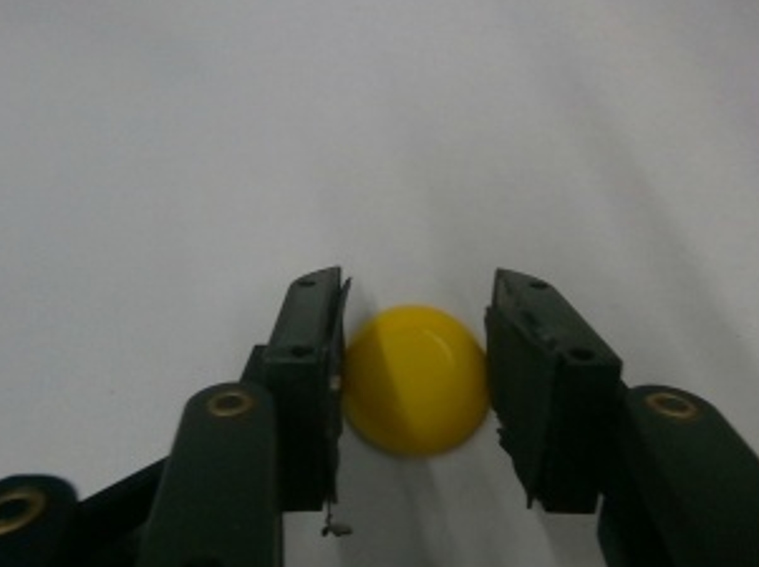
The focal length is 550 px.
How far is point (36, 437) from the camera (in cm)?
10.4
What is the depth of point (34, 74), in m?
0.141
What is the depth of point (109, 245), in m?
0.121
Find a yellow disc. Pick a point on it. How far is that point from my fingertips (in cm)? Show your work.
Where the fingertips would meet: at (405, 318), depth ≈ 11.2 cm
Yellow disc: at (417, 396), depth ≈ 9.8 cm
Ahead = object depth − fingertip depth = 9.8 − 11.2 = -1.4 cm
Right of the fingertips ≈ 0.1 cm
Down from the fingertips ≈ 1.3 cm
Straight-line distance = √(ahead² + right² + down²) = √((-1.4)² + 0.1² + 1.3²) = 1.9 cm
